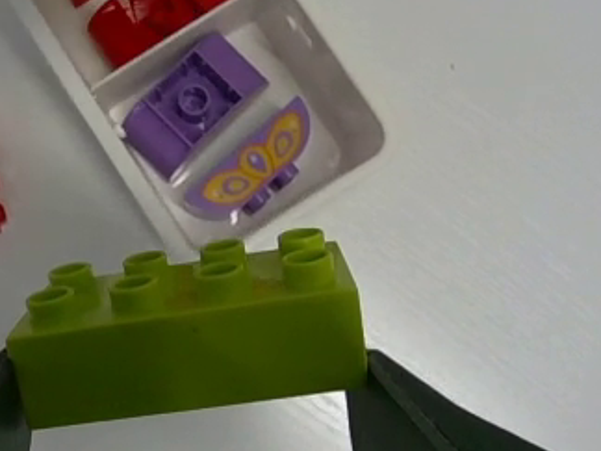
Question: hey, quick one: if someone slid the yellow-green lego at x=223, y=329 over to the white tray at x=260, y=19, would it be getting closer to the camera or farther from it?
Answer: farther

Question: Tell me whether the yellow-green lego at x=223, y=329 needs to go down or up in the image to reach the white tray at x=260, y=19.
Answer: up

